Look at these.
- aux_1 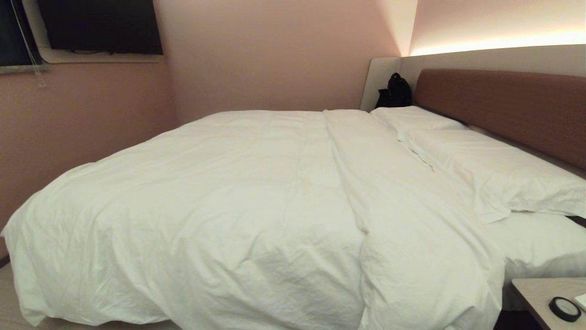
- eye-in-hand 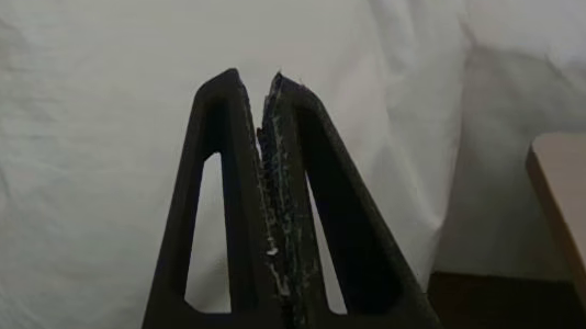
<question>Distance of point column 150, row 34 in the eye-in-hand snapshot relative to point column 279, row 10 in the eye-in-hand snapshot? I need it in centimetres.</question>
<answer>8.2 centimeters.</answer>
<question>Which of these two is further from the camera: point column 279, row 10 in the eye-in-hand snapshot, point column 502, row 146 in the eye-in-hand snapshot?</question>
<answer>Point column 502, row 146 in the eye-in-hand snapshot.</answer>
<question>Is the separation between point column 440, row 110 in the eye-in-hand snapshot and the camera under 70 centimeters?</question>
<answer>Yep.</answer>
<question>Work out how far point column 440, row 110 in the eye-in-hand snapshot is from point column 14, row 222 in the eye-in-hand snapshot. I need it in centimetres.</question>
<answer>27.3 centimeters.</answer>
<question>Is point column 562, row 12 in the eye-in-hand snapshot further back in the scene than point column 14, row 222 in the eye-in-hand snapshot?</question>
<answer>Yep.</answer>
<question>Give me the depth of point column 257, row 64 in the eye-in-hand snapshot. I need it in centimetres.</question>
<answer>43.0 centimeters.</answer>
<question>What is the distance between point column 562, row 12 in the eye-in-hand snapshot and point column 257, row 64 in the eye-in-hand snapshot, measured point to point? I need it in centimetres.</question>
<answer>23.7 centimeters.</answer>
